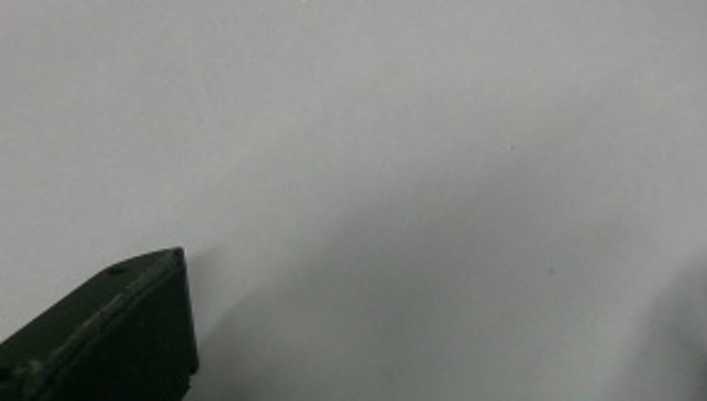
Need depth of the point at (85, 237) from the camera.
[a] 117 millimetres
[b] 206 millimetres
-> a
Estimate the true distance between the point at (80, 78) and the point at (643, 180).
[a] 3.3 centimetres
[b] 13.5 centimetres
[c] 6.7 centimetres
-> b
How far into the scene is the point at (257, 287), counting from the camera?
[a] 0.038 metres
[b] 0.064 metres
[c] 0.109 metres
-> c
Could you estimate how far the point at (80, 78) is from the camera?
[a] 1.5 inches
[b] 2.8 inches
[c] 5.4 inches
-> c
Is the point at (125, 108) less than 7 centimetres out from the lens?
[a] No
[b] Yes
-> a
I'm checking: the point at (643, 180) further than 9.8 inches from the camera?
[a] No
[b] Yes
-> a
